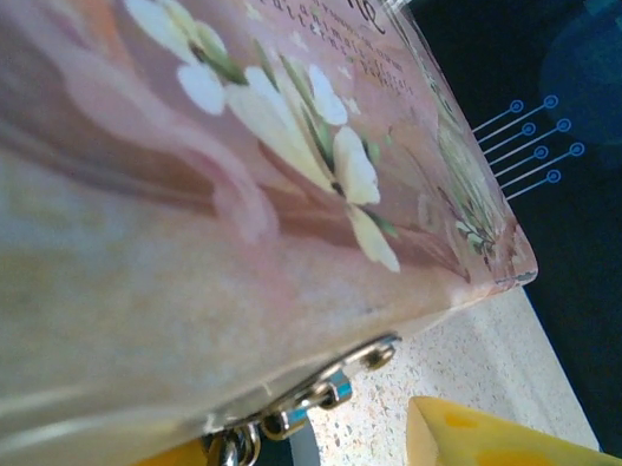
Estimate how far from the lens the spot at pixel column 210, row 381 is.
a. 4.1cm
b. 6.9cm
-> a
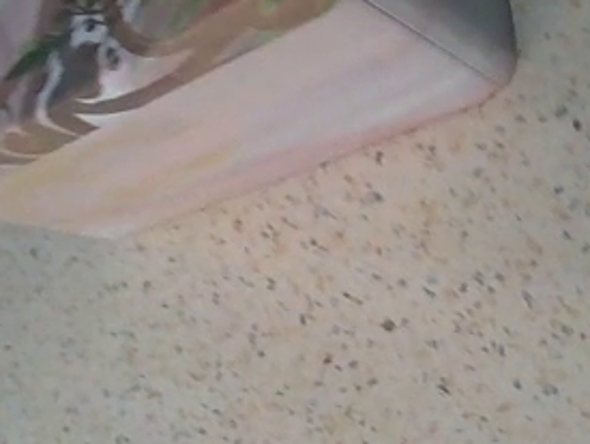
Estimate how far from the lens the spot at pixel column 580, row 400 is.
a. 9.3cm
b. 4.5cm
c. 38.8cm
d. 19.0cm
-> d
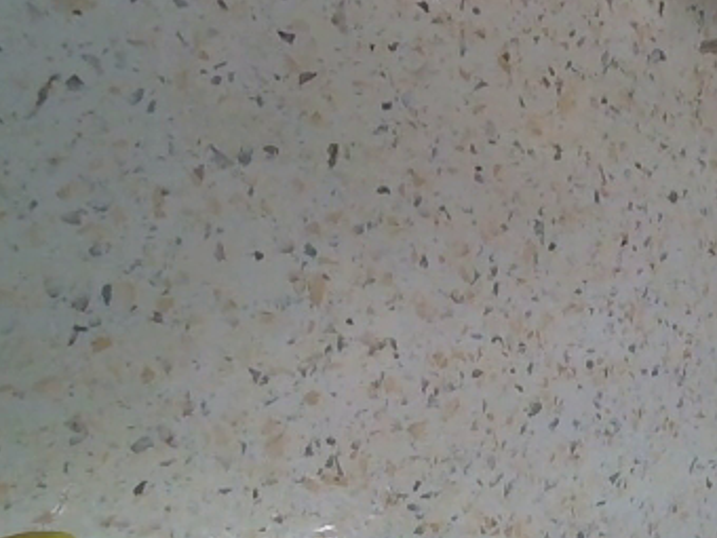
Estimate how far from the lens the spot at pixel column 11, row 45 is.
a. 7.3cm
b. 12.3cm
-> b
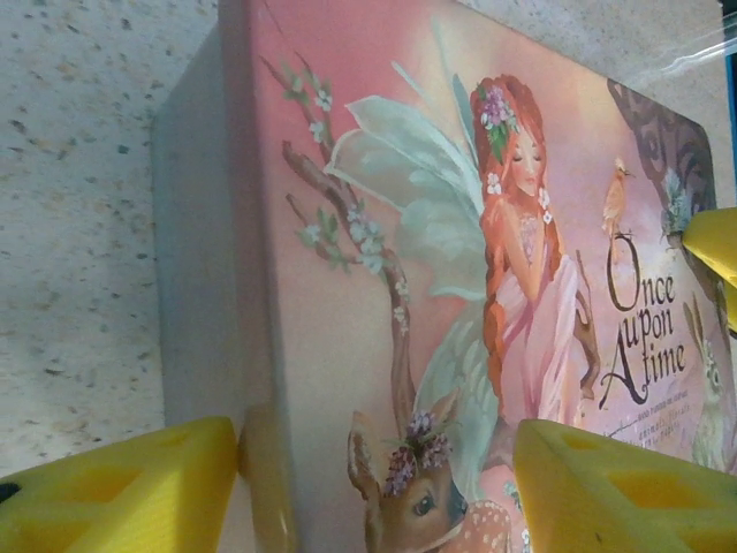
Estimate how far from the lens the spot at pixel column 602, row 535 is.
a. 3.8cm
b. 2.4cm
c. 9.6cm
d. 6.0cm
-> d
